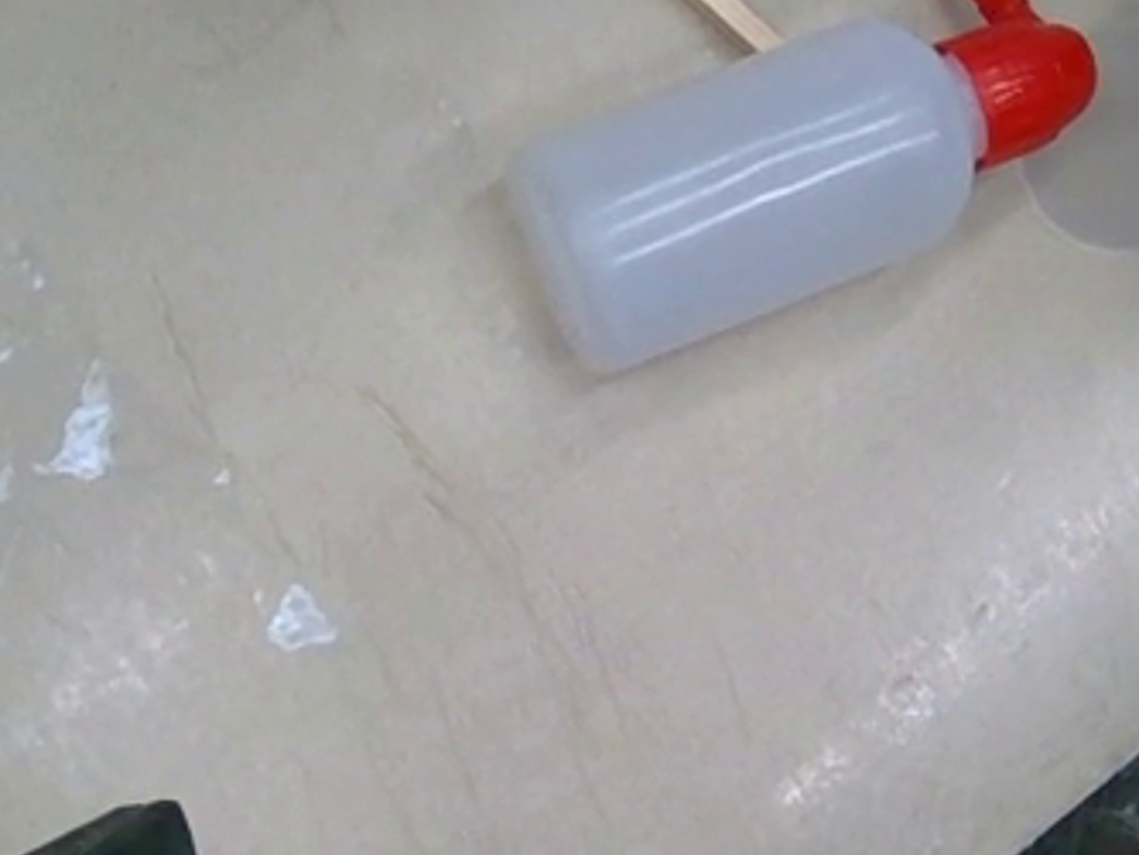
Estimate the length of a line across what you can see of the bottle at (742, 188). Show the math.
Real size: about 14.3 cm
Opposite edges: (551, 304), (1031, 14)
Size in the image = sqrt((1031 - 551)^2 + (304 - 14)^2) = 561 px
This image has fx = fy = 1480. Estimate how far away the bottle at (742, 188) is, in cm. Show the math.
Depth = focal length * real size / size in the image = 1480 * 14.3 / 561 = 37.7 cm
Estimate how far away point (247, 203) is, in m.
0.373
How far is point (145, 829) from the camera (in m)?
0.135
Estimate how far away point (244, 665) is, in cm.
38.4
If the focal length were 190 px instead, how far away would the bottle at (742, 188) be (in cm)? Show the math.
Depth = focal length * real size / size in the image = 190 * 14.3 / 561 = 4.8 cm
